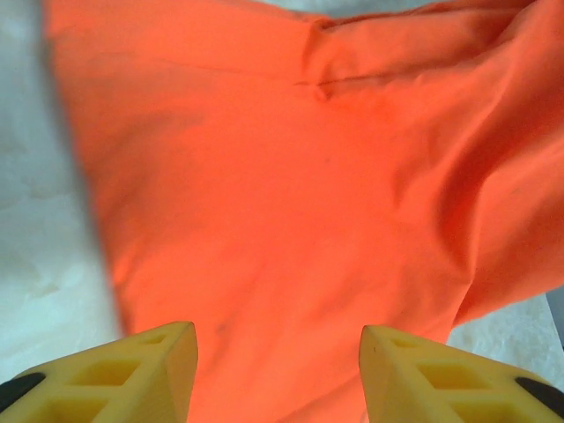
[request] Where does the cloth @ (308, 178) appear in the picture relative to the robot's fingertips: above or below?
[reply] above
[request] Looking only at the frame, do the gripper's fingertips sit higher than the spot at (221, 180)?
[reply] no
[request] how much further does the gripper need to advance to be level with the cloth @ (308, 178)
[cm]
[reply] 18.1
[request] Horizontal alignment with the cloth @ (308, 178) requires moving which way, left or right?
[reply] right
